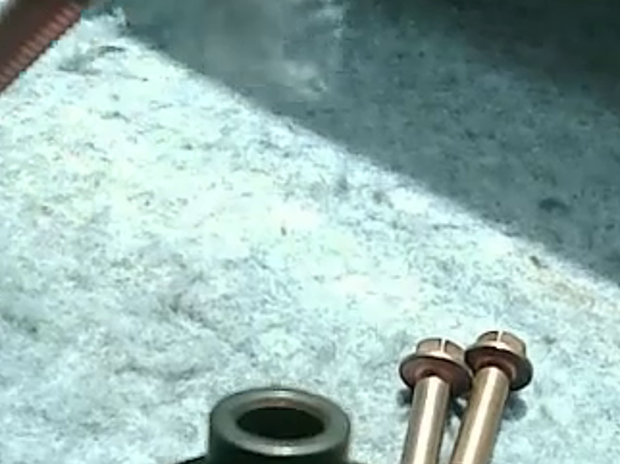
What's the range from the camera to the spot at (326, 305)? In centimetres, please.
approximately 26.6 centimetres

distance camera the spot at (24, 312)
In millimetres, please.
approximately 252 millimetres

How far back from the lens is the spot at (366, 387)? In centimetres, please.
approximately 24.4 centimetres

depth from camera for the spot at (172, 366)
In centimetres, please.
approximately 24.3 centimetres

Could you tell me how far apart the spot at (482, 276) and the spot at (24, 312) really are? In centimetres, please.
approximately 14.2 centimetres

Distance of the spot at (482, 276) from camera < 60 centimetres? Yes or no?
yes

